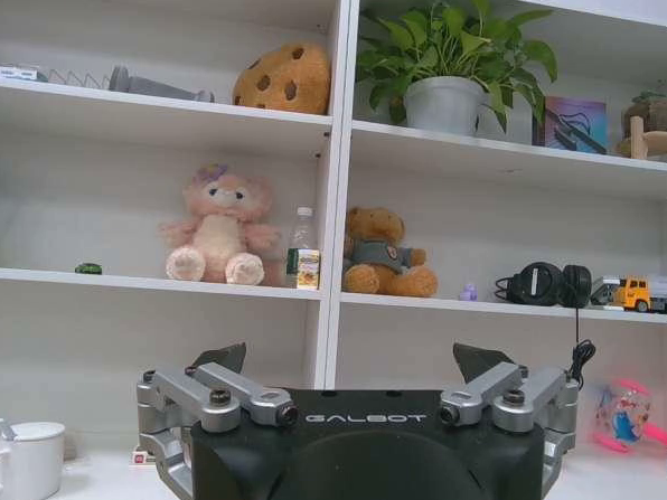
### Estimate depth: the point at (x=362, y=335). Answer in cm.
108.3 centimeters.

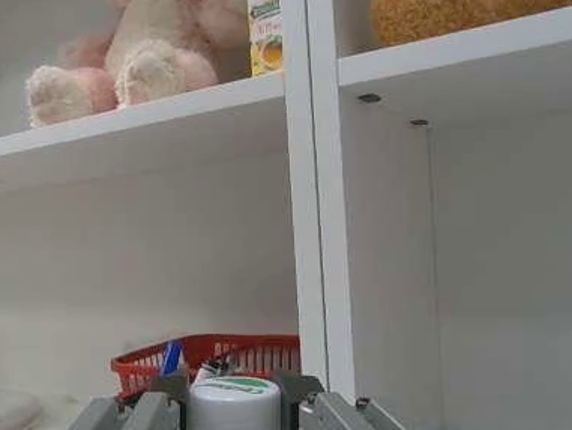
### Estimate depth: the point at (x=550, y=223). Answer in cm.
56.7 centimeters.

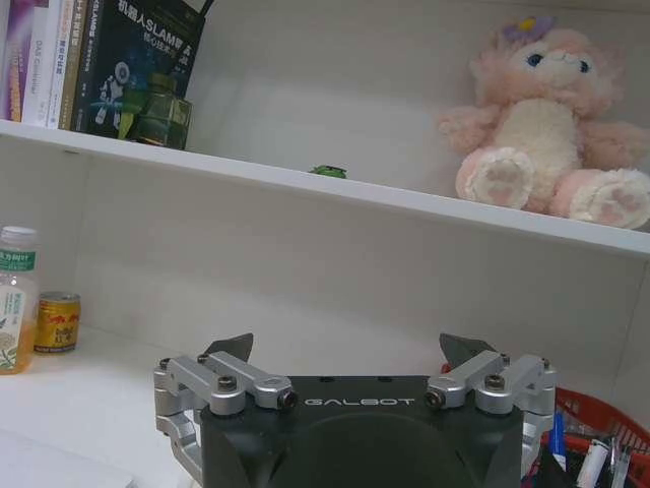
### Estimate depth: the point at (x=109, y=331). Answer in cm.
77.4 centimeters.

